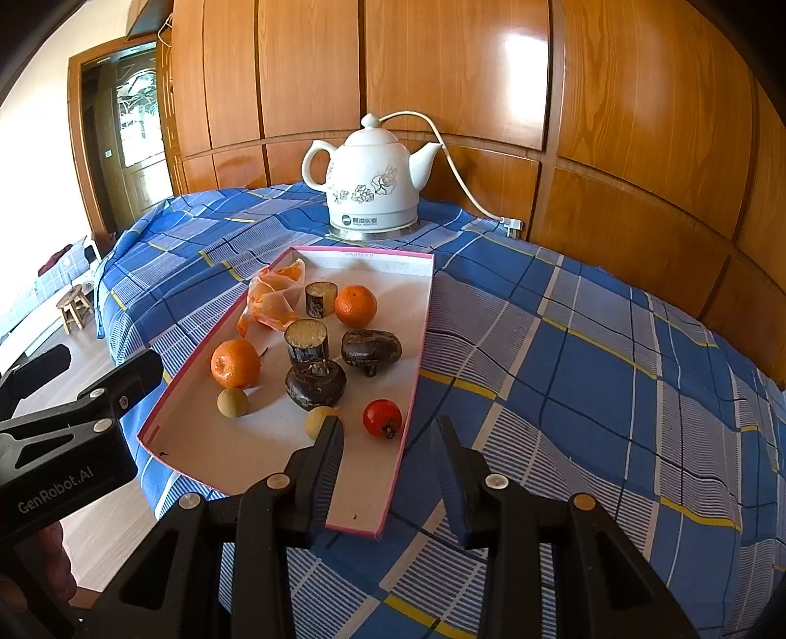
**Trimming a strip off just one side edge, which side, right or left, would you crop to cut out the red tomato seen at (380, 416) but keep the small tan round fruit seen at (233, 402)?**
Right

**To tow the blue checked cloth seen at (579, 382) toward the nearer side edge of the picture, do you pull it left?**
No

**If sunlight bounced off a mirror at the red tomato seen at (380, 416) and landed on the small tan round fruit seen at (233, 402), which way in the frame would the reflected light travel, left or right?**
Left

**Is a left pan the correct fix for the blue checked cloth seen at (579, 382) being off-centre?**
No

